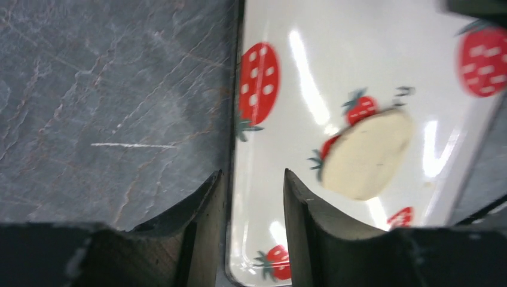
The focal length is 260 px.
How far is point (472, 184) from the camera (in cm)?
31.0
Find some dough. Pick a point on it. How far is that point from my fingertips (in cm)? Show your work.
Where the fingertips would meet: pixel (254, 176), depth ≈ 14.9 cm
Dough: pixel (365, 158), depth ≈ 26.2 cm
Forward = object depth - fingertip depth = 26.2 - 14.9 = 11.3 cm
Right of the fingertips ≈ 11.1 cm
Down from the fingertips ≈ -0.5 cm
Distance = sqrt(forward^2 + right^2 + down^2) = sqrt(11.3^2 + 11.1^2 + (-0.5)^2) = 15.8 cm
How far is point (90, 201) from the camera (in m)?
0.227
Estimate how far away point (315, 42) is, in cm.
21.0
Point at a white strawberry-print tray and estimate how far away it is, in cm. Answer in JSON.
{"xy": [345, 60], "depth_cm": 22.0}
